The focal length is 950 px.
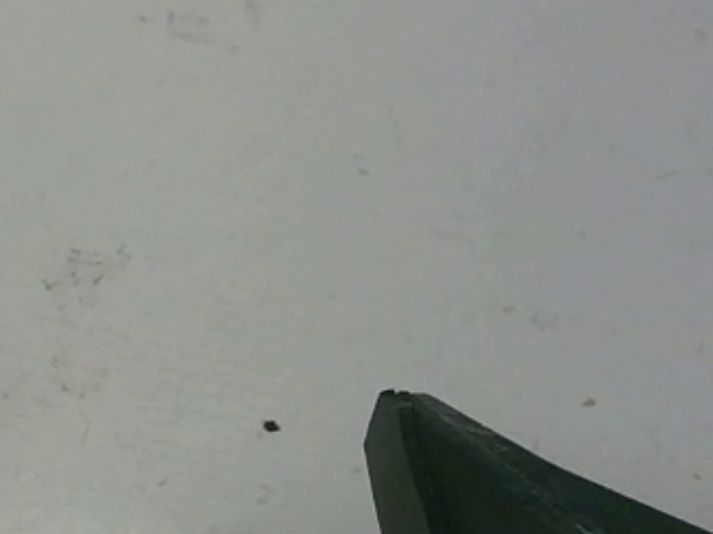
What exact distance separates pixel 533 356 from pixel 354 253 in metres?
0.08

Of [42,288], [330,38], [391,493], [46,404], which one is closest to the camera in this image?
[391,493]

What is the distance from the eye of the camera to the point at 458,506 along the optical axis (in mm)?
115

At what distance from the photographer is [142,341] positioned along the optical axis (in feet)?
1.23

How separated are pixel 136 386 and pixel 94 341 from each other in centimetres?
2.7

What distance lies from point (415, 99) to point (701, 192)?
0.12 meters

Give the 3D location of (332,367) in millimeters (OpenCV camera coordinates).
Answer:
(-11, 39, 378)

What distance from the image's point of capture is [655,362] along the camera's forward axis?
393mm

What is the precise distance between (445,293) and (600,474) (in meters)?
0.09

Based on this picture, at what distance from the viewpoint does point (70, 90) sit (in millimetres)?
438

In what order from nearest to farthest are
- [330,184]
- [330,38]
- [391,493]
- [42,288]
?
1. [391,493]
2. [42,288]
3. [330,184]
4. [330,38]

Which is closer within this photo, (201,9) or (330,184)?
(330,184)

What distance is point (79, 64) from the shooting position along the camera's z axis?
0.45 m

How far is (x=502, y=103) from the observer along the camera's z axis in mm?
453

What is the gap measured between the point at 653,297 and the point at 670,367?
3.0cm

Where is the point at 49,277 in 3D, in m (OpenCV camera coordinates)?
(-0.130, 0.005, 0.386)

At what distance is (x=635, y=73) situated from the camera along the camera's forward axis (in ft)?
1.54

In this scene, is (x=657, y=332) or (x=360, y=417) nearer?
(x=360, y=417)

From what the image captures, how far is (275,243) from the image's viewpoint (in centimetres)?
40.5

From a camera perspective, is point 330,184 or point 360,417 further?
point 330,184

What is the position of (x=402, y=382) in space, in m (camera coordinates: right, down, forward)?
(0.016, 0.045, 0.378)

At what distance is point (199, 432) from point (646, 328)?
179 millimetres

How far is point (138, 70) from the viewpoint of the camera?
17.61 inches
